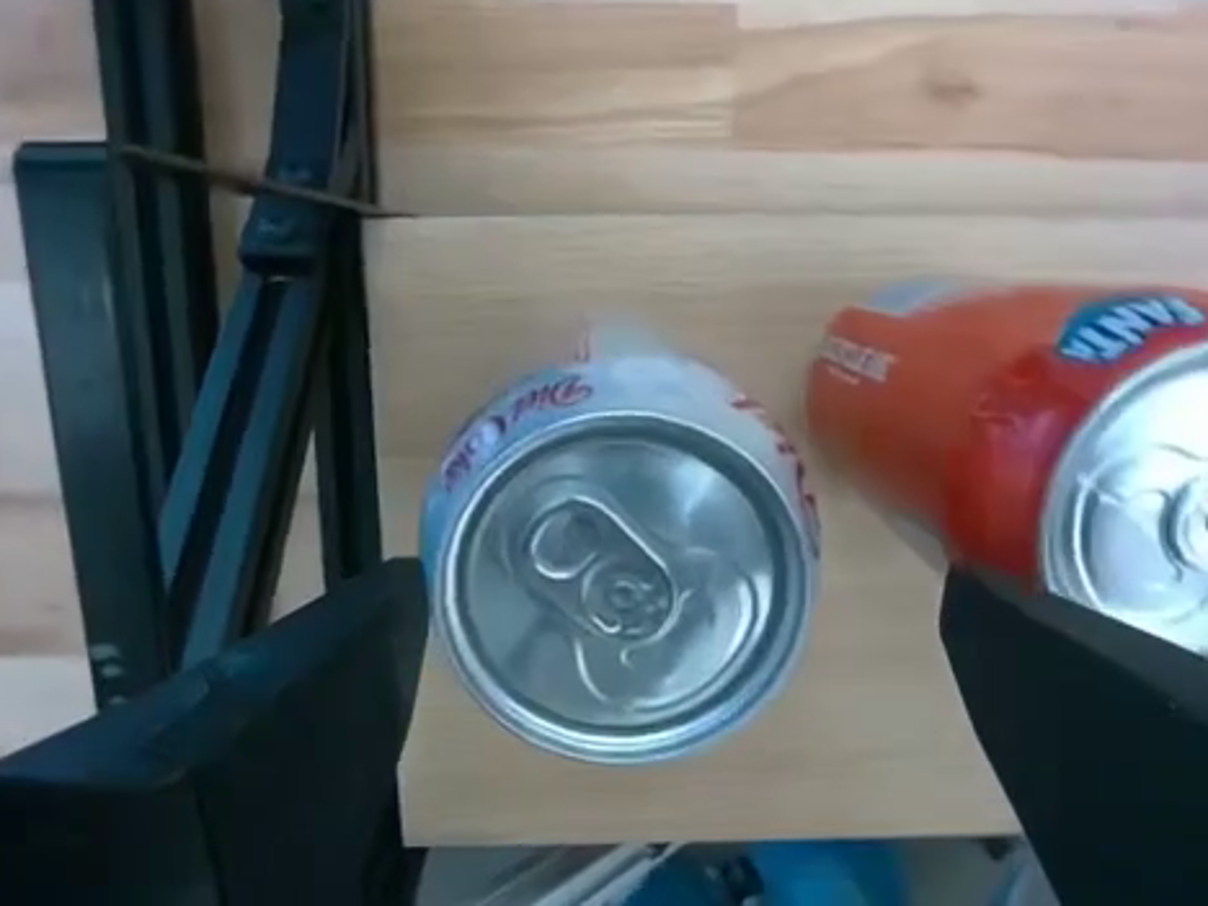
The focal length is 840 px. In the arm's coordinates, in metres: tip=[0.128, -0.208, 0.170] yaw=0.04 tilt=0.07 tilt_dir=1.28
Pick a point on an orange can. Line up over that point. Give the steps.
Orange can: at (1134, 453)
Spot straight below the gripper: (680, 562)
Gap right in the image ≈ 0.066 m
Gap up in the image ≈ 0.015 m
Image right, in the arm's axes = (cos(yaw), sin(yaw)) = (cos(0.04), sin(0.04)) = (0.999, 0.040)
Image up, in the arm's axes = (-sin(yaw), cos(yaw)) = (-0.040, 0.999)
Move = gap right × image right + gap up × image up = 0.066 × (0.999, 0.040) + 0.015 × (-0.040, 0.999) = (0.065, 0.018) m
Target = tip + move = (0.128, -0.208) + (0.065, 0.018) = (0.193, -0.190) m
Length of the move = √(0.065² + 0.018²) = 0.067 m
Lined up to begin with (within 0.02 m)? 0.067 ≥ 0.02, so no
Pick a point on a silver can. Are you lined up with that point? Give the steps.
Silver can: at (623, 540)
Spot straight below the gripper: (680, 562)
Gap right in the image ≈ -0.008 m
Gap up in the image ≈ 0.003 m
Image right, in the arm's axes = (cos(yaw), sin(yaw)) = (cos(0.04), sin(0.04)) = (0.999, 0.040)
Image up, in the arm's axes = (-sin(yaw), cos(yaw)) = (-0.040, 0.999)
Move = gap right × image right + gap up × image up = -0.008 × (0.999, 0.040) + 0.003 × (-0.040, 0.999) = (-0.008, 0.003) m
Target = tip + move = (0.128, -0.208) + (-0.008, 0.003) = (0.120, -0.205) m
Length of the move = √((-0.008)² + 0.003²) = 0.009 m
Lined up (within 0.02 m)? 0.009 < 0.02, so yes
